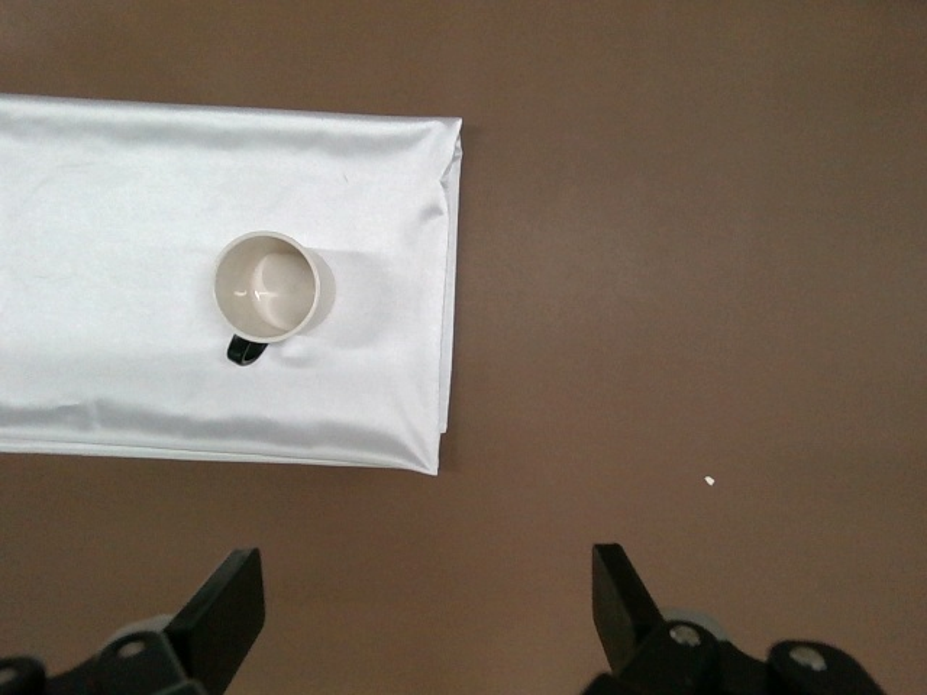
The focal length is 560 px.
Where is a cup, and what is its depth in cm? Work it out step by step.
Location: (271, 283)
Edge pixels: (235, 239), (291, 335)
Size in the image = √((291 - 235)² + (335 - 239)²) = 111 px
Actual size ≈ 10.8 cm
Depth = focal length × actual size / size in the image = 560 × 10.8 / 111 = 54.5 cm
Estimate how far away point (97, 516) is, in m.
0.576
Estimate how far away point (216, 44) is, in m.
0.544
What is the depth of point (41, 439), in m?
0.559
